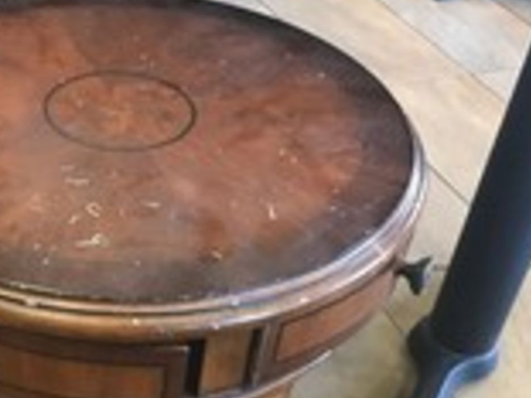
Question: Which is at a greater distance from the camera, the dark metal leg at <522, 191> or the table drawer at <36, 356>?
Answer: The dark metal leg is further.

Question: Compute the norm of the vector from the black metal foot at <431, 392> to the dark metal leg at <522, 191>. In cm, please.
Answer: Looks like 32.8 centimetres.

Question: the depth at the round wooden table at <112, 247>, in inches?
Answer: Looks like 52.9 inches.

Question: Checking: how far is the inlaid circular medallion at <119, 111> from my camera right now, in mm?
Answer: I'd say 1485 millimetres.

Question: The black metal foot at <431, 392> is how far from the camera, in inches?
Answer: The camera is 82.5 inches from the black metal foot at <431, 392>.

